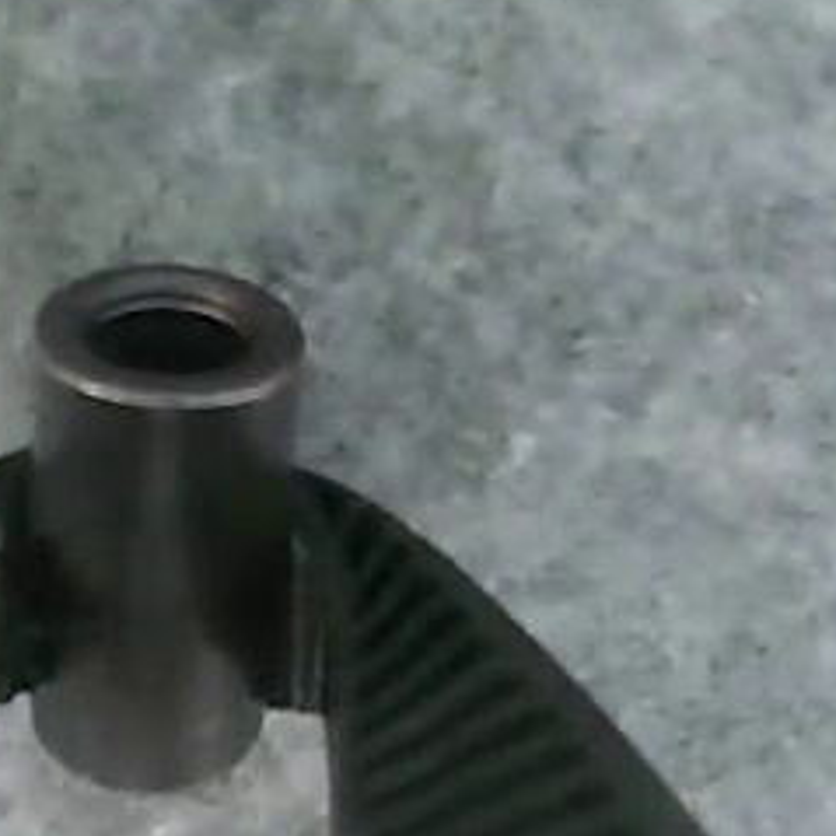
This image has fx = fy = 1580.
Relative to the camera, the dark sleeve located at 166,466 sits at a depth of 106 millimetres.
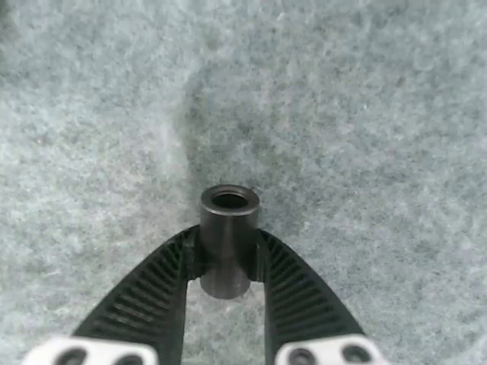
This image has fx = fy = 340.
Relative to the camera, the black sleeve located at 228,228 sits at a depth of 105 millimetres.
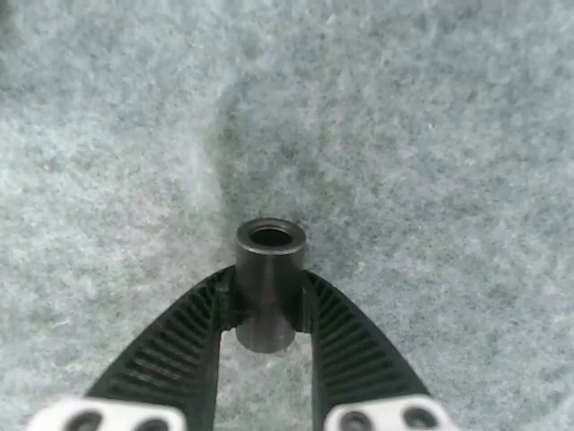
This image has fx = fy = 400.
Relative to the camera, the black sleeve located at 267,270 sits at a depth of 106 millimetres.
